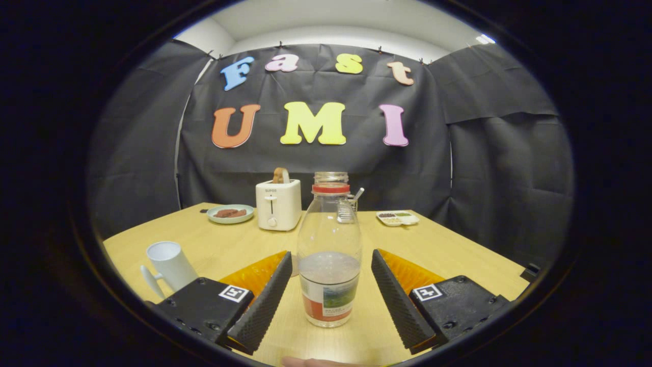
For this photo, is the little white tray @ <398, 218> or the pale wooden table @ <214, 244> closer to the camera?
pale wooden table

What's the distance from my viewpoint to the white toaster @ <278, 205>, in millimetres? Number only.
458

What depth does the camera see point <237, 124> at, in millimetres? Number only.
785

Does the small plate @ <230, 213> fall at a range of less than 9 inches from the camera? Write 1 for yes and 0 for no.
0

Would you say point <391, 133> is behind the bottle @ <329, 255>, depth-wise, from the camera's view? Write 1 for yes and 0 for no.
1

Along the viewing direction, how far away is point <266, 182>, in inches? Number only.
20.9

